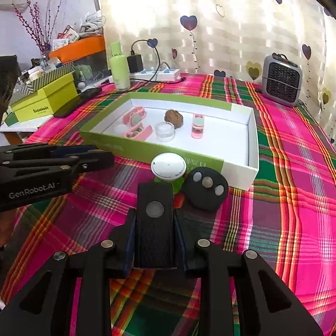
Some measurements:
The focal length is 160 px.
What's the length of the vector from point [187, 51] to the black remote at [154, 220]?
About 60.7 cm apart.
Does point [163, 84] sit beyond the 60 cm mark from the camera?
no
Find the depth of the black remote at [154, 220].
I'd say 10.5 cm.
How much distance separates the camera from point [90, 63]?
That's 49.1 cm.
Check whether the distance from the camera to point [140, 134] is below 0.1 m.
no
